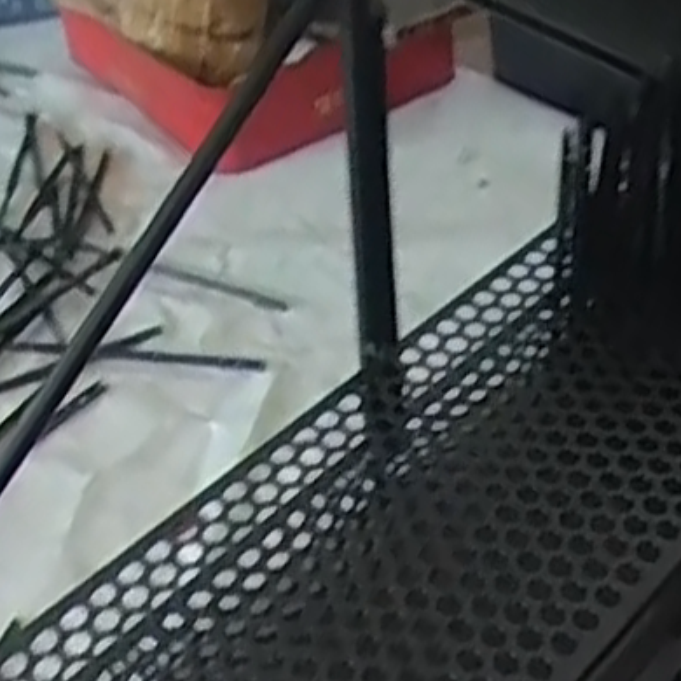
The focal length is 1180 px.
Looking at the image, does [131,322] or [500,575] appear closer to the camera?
[500,575]

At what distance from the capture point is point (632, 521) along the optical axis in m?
0.39

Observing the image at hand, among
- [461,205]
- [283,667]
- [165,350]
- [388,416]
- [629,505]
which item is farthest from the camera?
[461,205]

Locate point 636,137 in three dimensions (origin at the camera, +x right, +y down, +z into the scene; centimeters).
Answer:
(11.5, -7.9, 46.1)

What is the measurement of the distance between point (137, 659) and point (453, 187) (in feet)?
1.27

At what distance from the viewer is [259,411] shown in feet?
1.81

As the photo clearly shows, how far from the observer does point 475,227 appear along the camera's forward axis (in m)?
0.66

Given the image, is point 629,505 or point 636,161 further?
point 636,161

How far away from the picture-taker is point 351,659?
1.174ft

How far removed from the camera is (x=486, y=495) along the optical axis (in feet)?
1.33

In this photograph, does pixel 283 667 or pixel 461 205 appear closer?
pixel 283 667

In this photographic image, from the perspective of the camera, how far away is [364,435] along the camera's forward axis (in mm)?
433

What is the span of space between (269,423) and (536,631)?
0.21 meters

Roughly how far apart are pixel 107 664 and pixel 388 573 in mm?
94

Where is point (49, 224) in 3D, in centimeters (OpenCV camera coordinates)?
(-16.5, -6.6, 67.0)

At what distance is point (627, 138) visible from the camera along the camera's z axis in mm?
464

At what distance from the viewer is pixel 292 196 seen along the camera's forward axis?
689mm

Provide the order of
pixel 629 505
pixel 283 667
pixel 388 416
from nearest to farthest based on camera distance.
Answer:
pixel 283 667, pixel 629 505, pixel 388 416

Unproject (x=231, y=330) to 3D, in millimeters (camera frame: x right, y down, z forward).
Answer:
(-57, -5, 612)

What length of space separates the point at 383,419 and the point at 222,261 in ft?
0.78

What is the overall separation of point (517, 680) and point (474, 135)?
0.42m

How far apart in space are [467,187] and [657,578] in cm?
34.4

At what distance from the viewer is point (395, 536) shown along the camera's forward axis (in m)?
0.40
